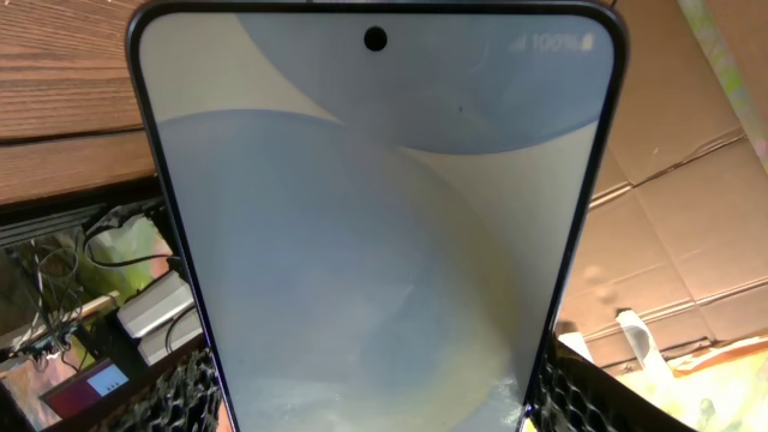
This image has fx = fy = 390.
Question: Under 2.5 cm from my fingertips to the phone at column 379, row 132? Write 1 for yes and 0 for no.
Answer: 0

